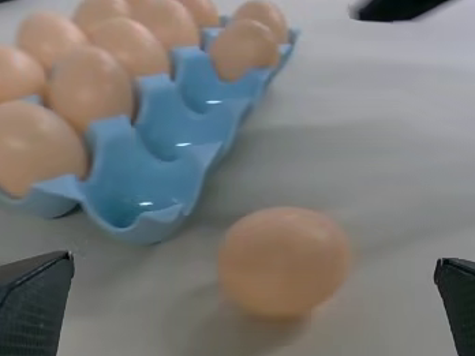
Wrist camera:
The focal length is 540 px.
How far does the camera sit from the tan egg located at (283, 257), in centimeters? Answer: Looks like 18.2 cm.
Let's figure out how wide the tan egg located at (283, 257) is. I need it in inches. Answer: Best guess: 1.8 in.
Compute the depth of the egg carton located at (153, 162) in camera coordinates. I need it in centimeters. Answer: Somewhere near 23.5 cm.
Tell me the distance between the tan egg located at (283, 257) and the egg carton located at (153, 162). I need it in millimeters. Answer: Estimated: 83 mm.
